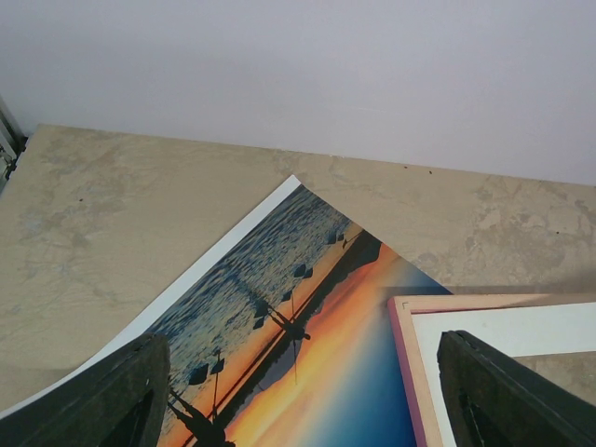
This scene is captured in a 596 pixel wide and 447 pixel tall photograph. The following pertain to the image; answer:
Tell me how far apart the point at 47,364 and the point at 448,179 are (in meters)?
0.519

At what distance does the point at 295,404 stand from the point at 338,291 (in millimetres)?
123

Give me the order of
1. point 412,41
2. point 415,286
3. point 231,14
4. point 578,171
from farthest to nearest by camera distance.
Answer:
point 578,171
point 415,286
point 412,41
point 231,14

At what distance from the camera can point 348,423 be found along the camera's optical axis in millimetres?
327

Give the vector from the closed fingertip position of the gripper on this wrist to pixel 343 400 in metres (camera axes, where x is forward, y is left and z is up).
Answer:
(0.241, -0.039, -0.130)

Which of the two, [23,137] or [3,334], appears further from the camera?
[23,137]

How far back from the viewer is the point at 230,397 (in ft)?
1.053

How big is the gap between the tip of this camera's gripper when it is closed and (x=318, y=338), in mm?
282

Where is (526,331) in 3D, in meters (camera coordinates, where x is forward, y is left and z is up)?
(0.414, -0.261, -0.123)

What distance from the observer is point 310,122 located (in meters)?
0.459

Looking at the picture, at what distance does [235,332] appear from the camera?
352mm

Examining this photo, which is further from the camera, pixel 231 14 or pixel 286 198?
pixel 286 198

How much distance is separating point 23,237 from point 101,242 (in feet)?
0.243

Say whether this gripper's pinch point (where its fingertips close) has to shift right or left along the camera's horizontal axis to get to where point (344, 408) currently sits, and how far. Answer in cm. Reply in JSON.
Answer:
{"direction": "right", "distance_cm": 4.0}

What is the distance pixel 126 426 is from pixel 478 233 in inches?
19.31

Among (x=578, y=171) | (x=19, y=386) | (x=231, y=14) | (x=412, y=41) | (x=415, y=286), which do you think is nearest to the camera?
(x=19, y=386)

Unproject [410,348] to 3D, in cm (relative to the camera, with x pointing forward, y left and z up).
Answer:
(36.1, -11.1, -12.4)

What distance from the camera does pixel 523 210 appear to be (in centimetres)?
52.3

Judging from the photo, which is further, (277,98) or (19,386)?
(277,98)

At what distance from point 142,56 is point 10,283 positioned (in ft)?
0.840

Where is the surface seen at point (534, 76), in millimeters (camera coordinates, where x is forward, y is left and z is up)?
(414, -270, 170)

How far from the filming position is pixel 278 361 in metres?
0.345

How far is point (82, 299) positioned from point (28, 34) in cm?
26.2

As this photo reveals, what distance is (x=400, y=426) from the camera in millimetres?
334

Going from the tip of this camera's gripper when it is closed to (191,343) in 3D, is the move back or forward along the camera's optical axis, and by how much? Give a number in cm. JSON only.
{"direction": "forward", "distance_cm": 24.3}

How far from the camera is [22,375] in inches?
11.79

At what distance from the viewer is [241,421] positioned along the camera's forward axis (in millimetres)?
312
